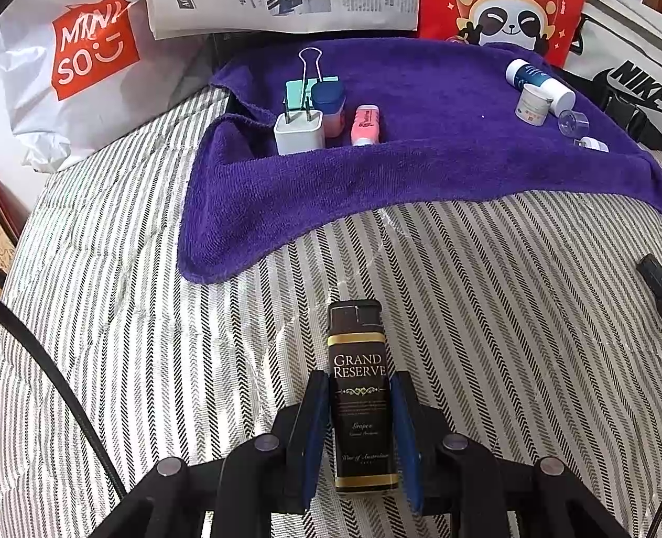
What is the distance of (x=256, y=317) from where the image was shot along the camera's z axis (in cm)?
14.2

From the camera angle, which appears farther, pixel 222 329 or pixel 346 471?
pixel 222 329

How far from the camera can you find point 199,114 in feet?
0.861

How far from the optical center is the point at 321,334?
13.6 cm

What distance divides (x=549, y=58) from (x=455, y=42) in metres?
0.149

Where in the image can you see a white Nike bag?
[652, 83]

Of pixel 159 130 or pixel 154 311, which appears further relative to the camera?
pixel 159 130

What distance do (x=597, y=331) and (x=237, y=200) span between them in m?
0.194

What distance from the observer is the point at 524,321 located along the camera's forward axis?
131 mm

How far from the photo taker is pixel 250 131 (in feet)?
0.602

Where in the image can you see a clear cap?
(573,123)

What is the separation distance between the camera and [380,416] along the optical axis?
0.344 feet

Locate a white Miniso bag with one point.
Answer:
[76,57]

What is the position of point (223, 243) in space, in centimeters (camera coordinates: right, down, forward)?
(-5.2, -1.3, 15.1)

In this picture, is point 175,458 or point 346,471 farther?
point 346,471

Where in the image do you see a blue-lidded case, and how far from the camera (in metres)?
[327,96], 0.182 metres

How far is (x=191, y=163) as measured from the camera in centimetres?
21.5

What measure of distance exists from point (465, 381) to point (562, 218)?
0.435ft

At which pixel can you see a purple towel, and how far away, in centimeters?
(417, 167), 15.5 centimeters

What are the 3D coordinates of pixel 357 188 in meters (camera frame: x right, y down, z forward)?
(0.013, -0.041, 0.162)

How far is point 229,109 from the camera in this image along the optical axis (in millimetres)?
189

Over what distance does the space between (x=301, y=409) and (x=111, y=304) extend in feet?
0.440

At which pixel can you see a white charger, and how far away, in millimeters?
[299, 133], 169 millimeters
